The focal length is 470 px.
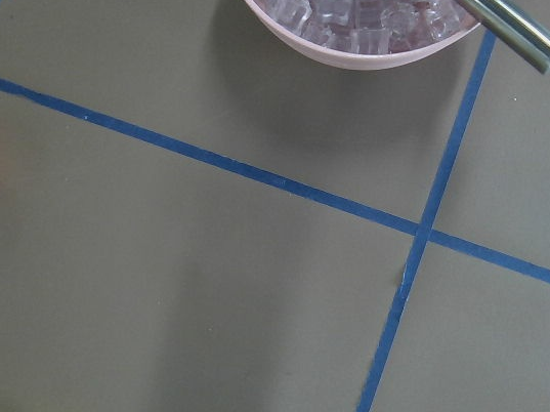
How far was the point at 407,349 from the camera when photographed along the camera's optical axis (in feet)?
1.20

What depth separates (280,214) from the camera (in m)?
0.38

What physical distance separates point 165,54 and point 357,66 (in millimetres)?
172

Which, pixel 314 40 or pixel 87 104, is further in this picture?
pixel 87 104

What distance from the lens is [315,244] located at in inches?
14.78

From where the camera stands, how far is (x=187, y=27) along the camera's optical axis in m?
0.39

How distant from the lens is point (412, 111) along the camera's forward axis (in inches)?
14.77

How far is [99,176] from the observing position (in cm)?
39.2

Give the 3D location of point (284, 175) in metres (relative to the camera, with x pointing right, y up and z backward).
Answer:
(0.007, 0.024, -0.380)

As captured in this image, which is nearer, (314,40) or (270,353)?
(314,40)

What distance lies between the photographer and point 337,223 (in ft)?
1.23

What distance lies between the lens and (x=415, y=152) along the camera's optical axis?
14.69 inches

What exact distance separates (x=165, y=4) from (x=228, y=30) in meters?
0.06

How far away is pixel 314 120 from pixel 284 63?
54mm

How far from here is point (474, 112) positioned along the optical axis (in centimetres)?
37.1

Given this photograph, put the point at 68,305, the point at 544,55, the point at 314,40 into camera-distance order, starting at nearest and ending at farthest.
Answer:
the point at 544,55 < the point at 314,40 < the point at 68,305

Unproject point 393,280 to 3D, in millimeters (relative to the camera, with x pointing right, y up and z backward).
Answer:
(93, -58, -369)

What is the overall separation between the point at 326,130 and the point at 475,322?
190 mm

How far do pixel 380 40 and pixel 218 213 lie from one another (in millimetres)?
179

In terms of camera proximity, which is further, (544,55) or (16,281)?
(16,281)

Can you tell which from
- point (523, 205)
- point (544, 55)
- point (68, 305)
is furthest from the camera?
point (68, 305)

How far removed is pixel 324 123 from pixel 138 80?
0.515ft

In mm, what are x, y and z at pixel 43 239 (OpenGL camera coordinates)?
(-187, -27, -393)
